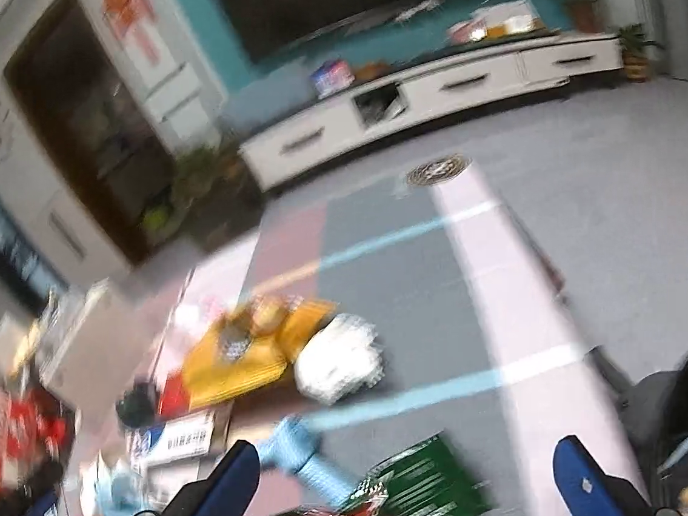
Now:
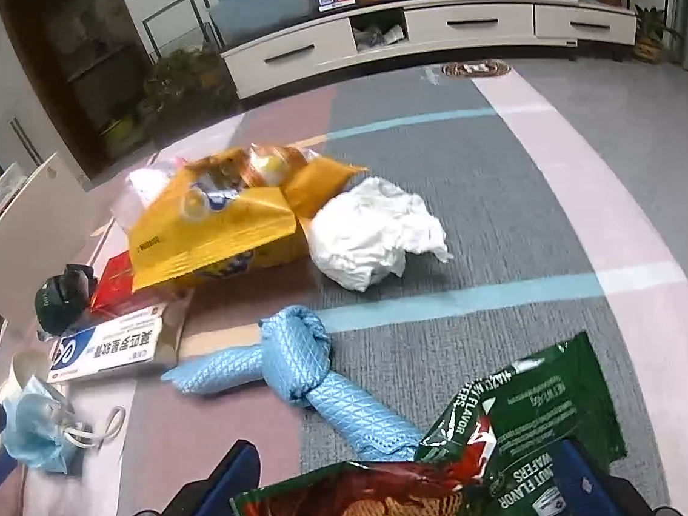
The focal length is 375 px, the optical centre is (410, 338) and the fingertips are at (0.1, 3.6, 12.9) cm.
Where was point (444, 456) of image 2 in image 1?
[353, 506]
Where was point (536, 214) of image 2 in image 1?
[461, 323]
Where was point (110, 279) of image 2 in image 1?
[170, 394]
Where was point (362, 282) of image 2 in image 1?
[331, 398]
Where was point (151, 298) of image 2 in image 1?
[203, 409]
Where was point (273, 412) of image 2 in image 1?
[284, 481]
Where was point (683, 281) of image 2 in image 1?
[574, 361]
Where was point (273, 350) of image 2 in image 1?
[278, 446]
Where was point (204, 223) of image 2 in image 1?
[228, 370]
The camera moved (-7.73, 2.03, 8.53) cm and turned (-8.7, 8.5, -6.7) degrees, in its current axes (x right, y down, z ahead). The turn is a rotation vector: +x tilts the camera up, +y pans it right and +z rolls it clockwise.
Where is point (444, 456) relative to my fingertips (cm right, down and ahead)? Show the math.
In image 1: (353, 506)
Lens distortion: significant, but it mostly cancels in the depth
Without the rotation = (353, 506) rotated by (8.7, -8.5, 6.7) degrees = (283, 436)
Parallax in x = 283 − 444 = -161 px
Pixels from centre = 283 − 410 = -127 px
Depth = (focal length × move right − pixels from centre × move ahead) ÷ parallax = (375 × (-7.73) − (-127) × 8.53) ÷ (-161) = (-2898.75 − (-1083.31)) ÷ (-161) = -1815.44 ÷ (-161) = 11.3 cm
Right of the camera = (x − centre x) × depth ÷ focal length = (444 − 410) × 11.3 ÷ 375 = 1.0 cm
Down from the camera = (y − centre y) × depth ÷ focal length = (456 − 338) × 11.3 ÷ 375 = 3.6 cm
From the fingertips = (right, down, depth) − fingertips = (1.0, 3.6, 11.3) − (0.1, 3.6, 12.9) = (0.9, 0.0, -1.6) cm
Is that point where the fingertips would close? yes
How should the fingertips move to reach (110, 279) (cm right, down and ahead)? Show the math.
In image 1: (170, 394)
Lens distortion: too large to triangulate
Estimated depth ≈ 21.5 cm
Right of the camera ≈ -23.0 cm
Down from the camera ≈ -4.5 cm
From the fingertips = (right, down, depth) − fingertips = (-23.0, -4.5, 21.5) − (0.1, 3.6, 12.9) = (-23.1, -8.1, 8.6) cm
Is that point where the fingertips would close? no
